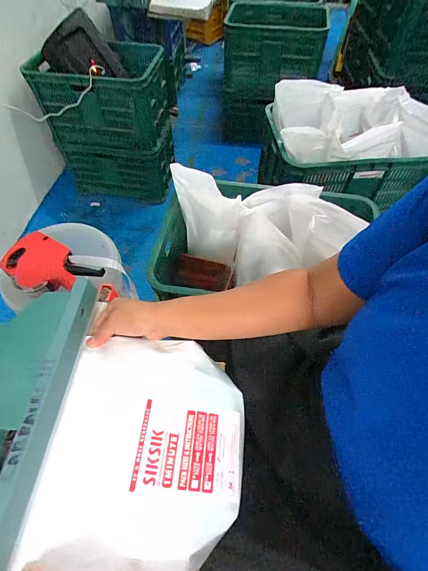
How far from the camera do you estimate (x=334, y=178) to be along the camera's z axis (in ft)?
2.853

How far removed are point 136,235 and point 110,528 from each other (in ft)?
4.472

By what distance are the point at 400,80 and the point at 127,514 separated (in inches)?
72.94

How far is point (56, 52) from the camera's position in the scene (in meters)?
1.075

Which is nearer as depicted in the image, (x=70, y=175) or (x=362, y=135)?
(x=362, y=135)

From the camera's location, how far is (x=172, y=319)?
1.248 feet

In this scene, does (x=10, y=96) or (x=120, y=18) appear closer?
(x=10, y=96)

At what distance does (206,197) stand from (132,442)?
514 mm

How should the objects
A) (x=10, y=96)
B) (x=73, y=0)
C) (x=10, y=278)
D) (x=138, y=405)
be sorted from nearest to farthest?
(x=138, y=405), (x=10, y=278), (x=10, y=96), (x=73, y=0)

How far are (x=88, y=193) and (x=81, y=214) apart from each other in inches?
4.47

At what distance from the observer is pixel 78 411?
1.206 feet

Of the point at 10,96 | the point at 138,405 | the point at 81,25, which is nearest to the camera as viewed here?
the point at 138,405

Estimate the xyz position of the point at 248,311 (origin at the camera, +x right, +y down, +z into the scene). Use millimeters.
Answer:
(46, 35, 390)

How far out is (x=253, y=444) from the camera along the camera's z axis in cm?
42.5

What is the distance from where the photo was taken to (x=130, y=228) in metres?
1.509

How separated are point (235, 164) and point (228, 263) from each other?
1.146m

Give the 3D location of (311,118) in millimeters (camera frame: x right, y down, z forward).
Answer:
(344, -590, 1033)

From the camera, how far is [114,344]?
40.0 cm

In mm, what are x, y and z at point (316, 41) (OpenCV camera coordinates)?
(555, -1313, 1573)

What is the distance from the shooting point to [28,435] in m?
0.297

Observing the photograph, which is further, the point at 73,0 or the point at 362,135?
the point at 73,0

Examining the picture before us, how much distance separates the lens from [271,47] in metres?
1.545

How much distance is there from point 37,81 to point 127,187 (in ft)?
1.753
